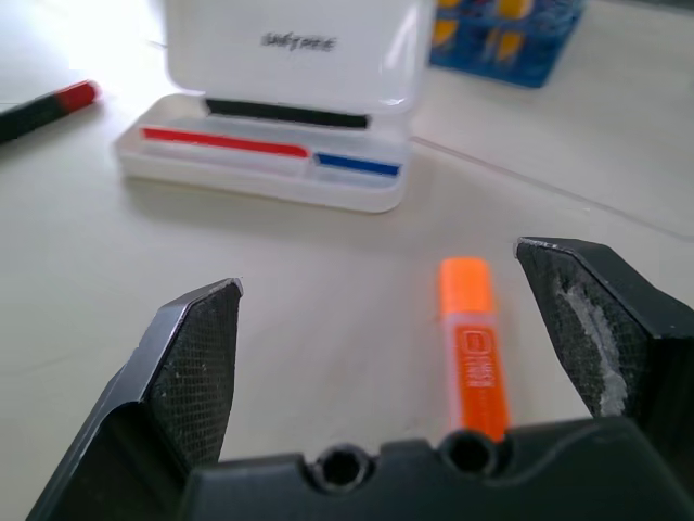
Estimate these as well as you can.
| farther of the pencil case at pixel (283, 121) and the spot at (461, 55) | the spot at (461, 55) |
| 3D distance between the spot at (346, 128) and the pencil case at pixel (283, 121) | 45 mm |
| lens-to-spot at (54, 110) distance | 303 mm |
